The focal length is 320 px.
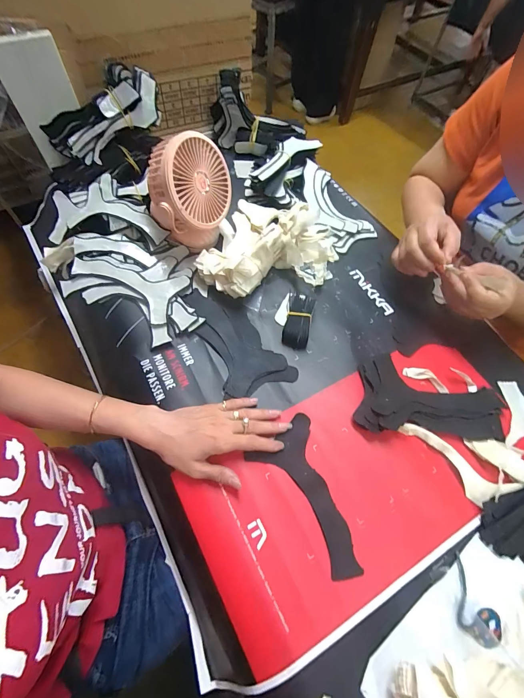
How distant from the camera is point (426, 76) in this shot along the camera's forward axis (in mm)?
1813

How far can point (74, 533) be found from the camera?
310 mm

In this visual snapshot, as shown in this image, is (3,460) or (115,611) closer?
(3,460)

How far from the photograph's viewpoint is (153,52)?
1.971 feet

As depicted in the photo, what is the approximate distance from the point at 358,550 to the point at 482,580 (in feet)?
0.454

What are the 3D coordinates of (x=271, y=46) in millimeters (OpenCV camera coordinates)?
(58, -1881, 1997)

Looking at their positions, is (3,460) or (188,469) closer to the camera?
(3,460)

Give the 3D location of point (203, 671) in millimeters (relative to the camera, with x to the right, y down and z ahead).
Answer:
(-70, 386, 384)

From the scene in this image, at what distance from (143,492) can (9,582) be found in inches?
9.70

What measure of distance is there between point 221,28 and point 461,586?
0.944 m

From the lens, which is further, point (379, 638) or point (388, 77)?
point (388, 77)

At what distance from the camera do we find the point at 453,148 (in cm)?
54.1

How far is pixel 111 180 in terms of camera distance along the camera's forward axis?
0.572m

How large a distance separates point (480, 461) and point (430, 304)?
25.4 cm

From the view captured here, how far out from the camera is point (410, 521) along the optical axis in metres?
0.383

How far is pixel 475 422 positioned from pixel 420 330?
0.153m

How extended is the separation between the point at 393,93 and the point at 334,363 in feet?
7.154

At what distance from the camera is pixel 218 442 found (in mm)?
378

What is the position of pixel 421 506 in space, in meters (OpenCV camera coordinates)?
(0.194, 0.192, 0.391)

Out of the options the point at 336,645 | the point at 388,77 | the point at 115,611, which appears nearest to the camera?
the point at 336,645

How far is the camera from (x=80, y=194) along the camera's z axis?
57.5 centimetres

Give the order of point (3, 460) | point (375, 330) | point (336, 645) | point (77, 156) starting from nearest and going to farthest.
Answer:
point (3, 460), point (336, 645), point (375, 330), point (77, 156)

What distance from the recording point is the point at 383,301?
1.750 ft
